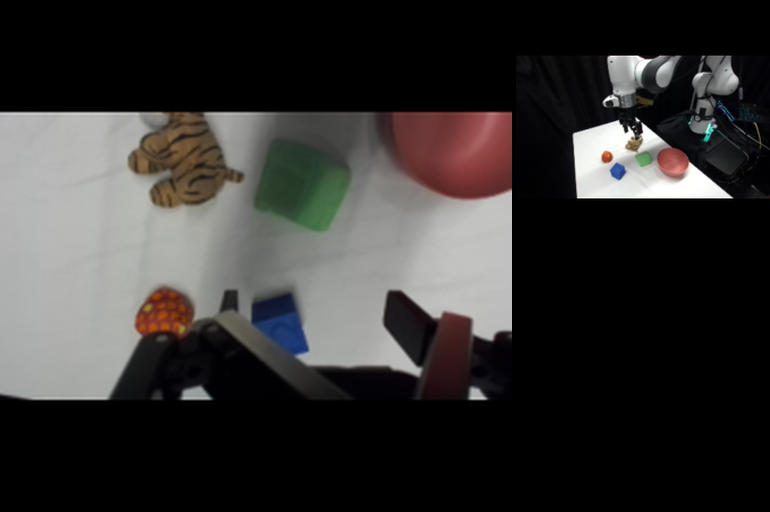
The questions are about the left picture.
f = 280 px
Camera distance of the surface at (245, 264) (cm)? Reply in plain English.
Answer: Relative to the camera, the surface at (245, 264) sits at a depth of 35.5 cm.
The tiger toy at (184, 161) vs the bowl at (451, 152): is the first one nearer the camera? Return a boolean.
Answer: True
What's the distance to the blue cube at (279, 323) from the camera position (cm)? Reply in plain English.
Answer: In this image, the depth of the blue cube at (279, 323) is roughly 32.4 cm.
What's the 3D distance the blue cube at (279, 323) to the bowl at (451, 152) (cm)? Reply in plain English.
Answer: The bowl at (451, 152) lies at a distance from the blue cube at (279, 323) of about 27.7 cm.
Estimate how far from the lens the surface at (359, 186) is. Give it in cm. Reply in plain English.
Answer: The camera is separated from the surface at (359, 186) by 32.8 cm.
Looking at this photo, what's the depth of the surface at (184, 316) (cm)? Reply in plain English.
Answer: The surface at (184, 316) lies at roughly 33.4 cm from the camera.
